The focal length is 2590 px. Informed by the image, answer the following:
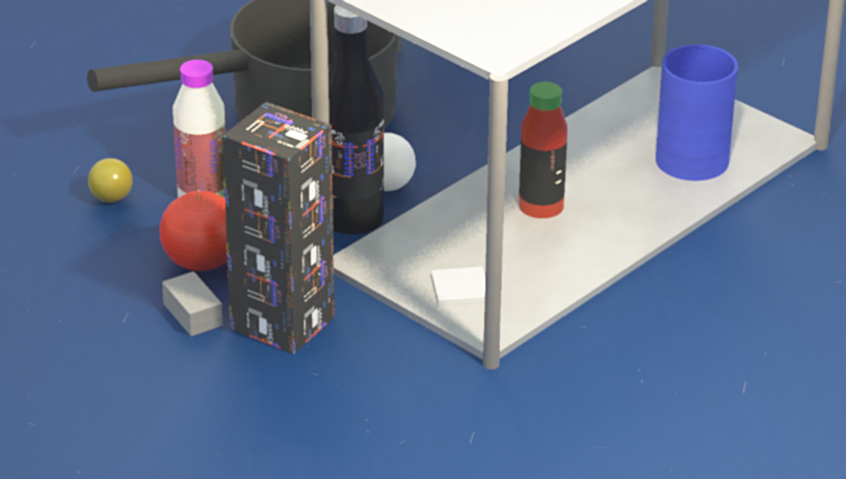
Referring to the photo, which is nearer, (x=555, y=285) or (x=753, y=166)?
(x=555, y=285)

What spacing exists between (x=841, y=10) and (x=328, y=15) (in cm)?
53.7

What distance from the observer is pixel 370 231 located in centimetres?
248.8

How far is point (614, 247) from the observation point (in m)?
2.454

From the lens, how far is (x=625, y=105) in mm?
2662

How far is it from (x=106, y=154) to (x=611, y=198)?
1.664 ft

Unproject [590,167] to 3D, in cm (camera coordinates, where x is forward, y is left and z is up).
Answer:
(256.7, -16.5, 7.2)

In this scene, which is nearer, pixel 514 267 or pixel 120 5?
pixel 514 267

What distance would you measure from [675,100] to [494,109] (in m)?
0.395

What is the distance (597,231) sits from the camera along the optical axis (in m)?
2.477

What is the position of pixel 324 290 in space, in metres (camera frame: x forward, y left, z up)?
(2.341, 0.089, -0.046)

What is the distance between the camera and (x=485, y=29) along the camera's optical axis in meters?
2.208

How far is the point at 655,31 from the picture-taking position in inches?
106.33

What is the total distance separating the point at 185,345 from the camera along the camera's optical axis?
2338 mm

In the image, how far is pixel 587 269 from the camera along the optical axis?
7.954 ft

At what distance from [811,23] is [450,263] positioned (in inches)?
24.03

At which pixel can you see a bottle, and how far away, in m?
(355, 130), 2.415 m

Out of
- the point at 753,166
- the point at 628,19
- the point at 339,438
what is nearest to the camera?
the point at 339,438
